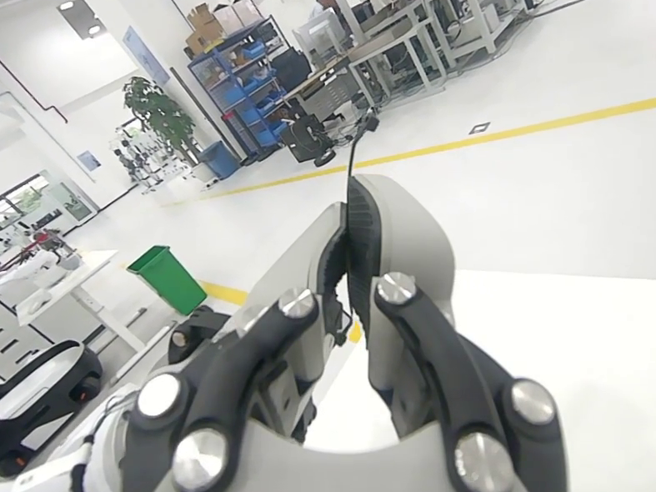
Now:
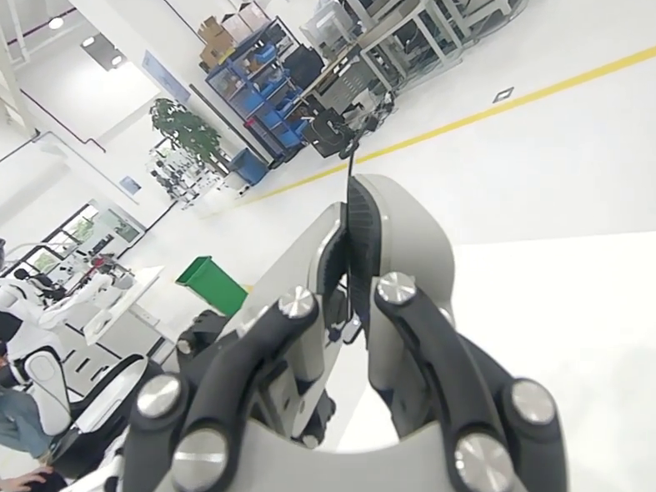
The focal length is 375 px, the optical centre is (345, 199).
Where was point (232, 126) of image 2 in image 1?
[208, 116]
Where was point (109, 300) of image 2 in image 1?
[50, 280]
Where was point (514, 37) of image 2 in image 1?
[496, 75]
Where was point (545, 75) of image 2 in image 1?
[520, 116]
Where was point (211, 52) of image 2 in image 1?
[198, 38]
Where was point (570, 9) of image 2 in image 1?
[549, 59]
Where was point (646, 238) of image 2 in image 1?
[607, 285]
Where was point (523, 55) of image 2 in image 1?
[502, 93]
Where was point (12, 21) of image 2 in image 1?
out of view
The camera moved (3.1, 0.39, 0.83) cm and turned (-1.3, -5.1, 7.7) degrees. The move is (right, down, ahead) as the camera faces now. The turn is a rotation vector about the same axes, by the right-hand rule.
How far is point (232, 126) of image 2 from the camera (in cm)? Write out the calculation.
Same point in image 1: (208, 116)
Lens distortion: small
Corrected for the turn = (208, 116) rotated by (1.3, 5.1, -7.7) degrees = (234, 126)
Parallax in x = 234 − 232 = 2 px, too small to triangulate
Estimated depth ≈ 506.4 cm
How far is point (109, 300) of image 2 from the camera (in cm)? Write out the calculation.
Same point in image 1: (50, 280)
Lens distortion: small
Corrected for the turn = (50, 280) rotated by (1.3, 5.1, -7.7) degrees = (114, 301)
Parallax in x = 114 − 109 = 5 px, too small to triangulate
Estimated depth ≈ 248.1 cm
